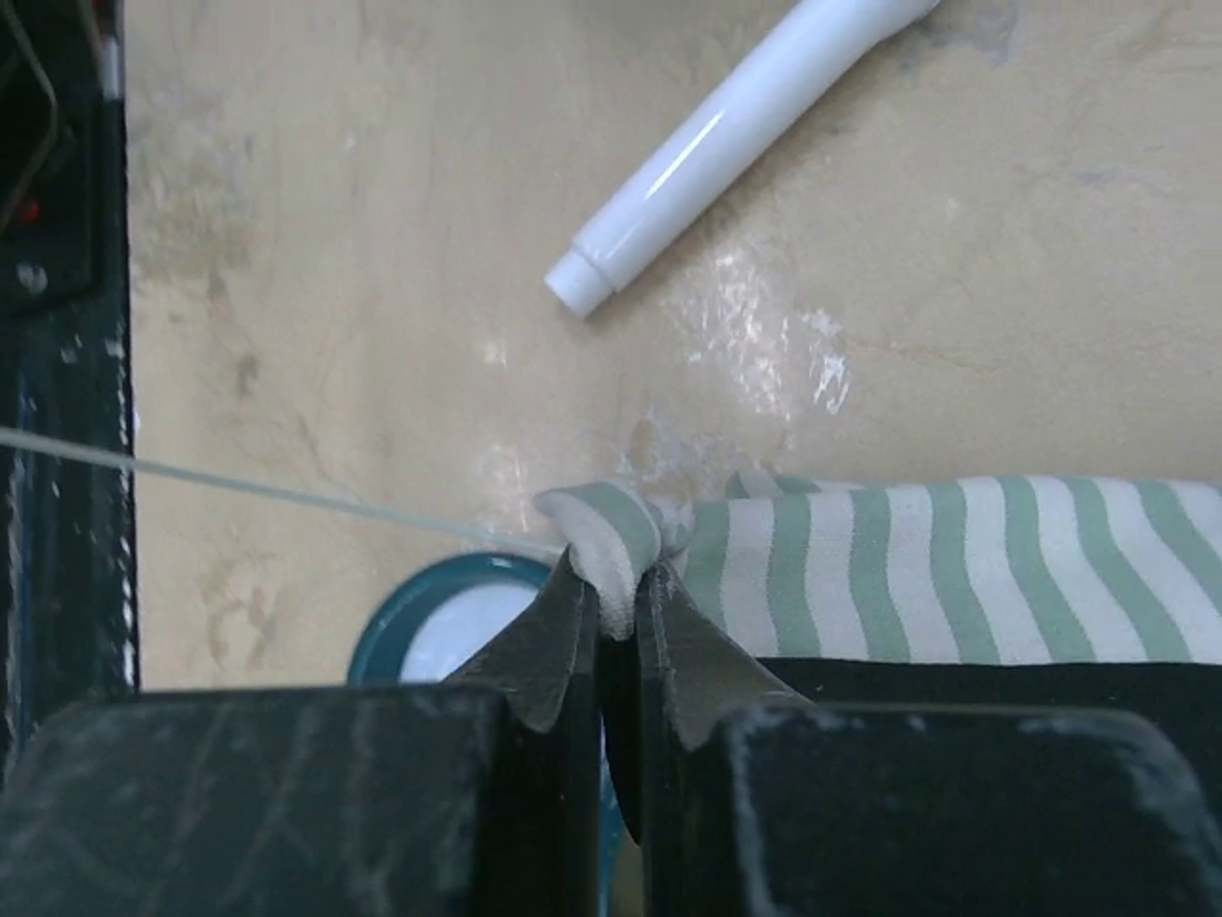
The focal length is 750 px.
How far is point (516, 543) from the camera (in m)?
0.325
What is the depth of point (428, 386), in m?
0.353
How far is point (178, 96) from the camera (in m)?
0.438
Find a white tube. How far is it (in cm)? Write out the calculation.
Pixel: (816, 42)
Edge pixels: (705, 101), (756, 158)
Span in the image = sqrt((756 - 705)^2 + (158 - 101)^2) = 76 px
Physical span: about 3.2 cm
Distance from the camera = focal length * physical span / span in the image = 750 * 3.2 / 76 = 31.6 cm
